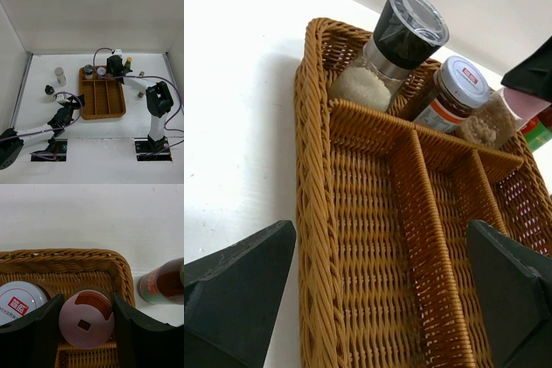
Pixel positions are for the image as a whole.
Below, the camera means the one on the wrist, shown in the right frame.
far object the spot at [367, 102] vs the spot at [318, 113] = spot at [367, 102]
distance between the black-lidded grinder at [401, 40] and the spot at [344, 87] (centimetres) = 8.2
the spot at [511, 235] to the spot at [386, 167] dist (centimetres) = 17.9
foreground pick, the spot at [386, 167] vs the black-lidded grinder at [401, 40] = black-lidded grinder at [401, 40]
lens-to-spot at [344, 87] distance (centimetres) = 33.8
